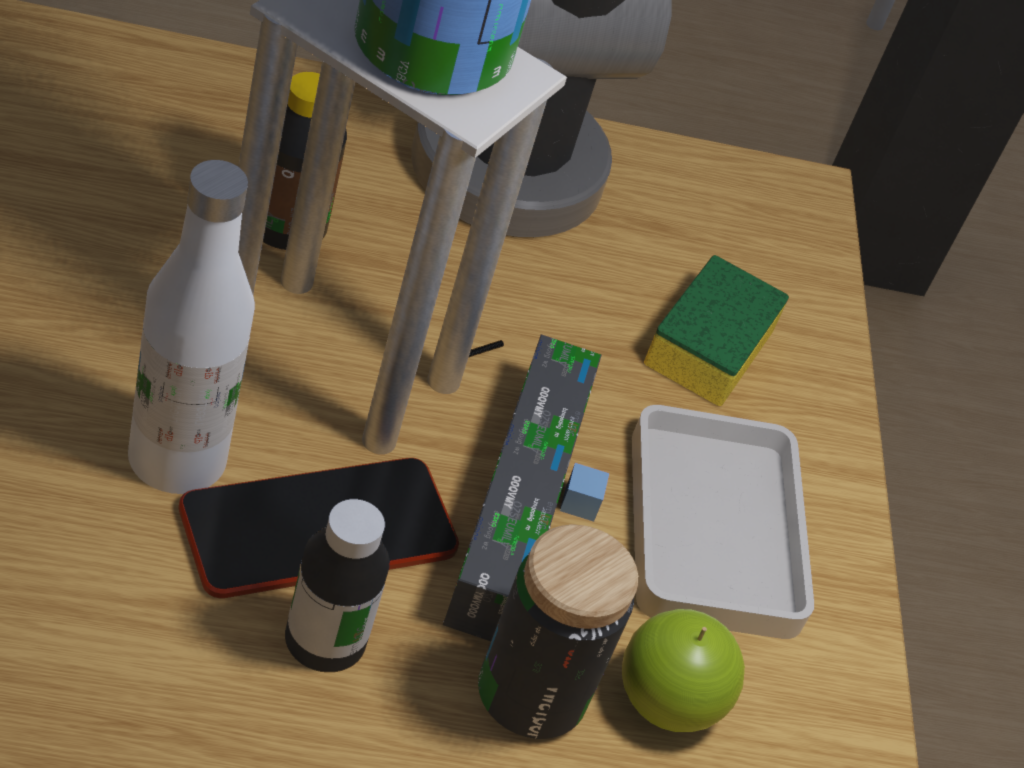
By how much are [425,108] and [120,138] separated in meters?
0.394

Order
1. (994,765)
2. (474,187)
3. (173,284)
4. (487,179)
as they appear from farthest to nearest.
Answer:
(994,765) → (474,187) → (487,179) → (173,284)

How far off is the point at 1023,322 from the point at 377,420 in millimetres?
1722

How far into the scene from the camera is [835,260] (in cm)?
144.6

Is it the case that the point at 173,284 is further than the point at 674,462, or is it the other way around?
the point at 674,462

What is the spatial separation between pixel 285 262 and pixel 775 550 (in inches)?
14.65

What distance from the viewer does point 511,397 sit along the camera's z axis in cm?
128.3

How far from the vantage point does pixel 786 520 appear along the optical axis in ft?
4.137

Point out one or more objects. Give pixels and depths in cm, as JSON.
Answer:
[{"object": "box", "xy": [524, 482], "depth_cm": 117.4}, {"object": "jar", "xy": [558, 631], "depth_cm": 103.2}]

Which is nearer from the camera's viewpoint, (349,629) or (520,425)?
(349,629)

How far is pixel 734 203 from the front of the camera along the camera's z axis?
1464 mm

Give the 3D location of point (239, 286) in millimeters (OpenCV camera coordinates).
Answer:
(-150, -54, 1070)

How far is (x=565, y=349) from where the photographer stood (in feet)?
4.121

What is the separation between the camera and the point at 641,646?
1.108m

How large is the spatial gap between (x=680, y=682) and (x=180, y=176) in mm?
519

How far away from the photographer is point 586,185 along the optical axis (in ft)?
4.548

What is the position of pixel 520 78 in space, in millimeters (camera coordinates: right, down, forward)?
(5, -169, 1077)

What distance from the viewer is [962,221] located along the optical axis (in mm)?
2603
